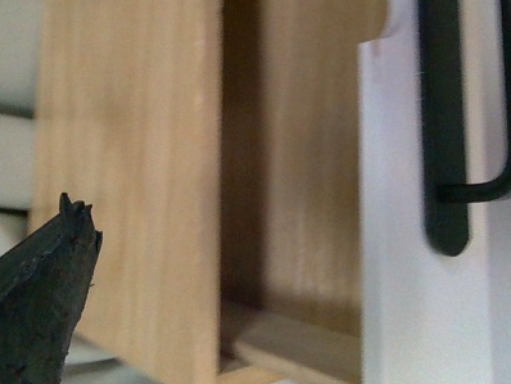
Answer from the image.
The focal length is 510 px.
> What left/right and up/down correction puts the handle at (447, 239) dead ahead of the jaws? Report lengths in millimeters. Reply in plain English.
Centering the claw on the handle at (447, 239) means moving it 65 mm right and 67 mm down.
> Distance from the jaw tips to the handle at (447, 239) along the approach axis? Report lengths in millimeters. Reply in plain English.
The approach-axis offset between the TCP and the handle at (447, 239) is 68 mm.
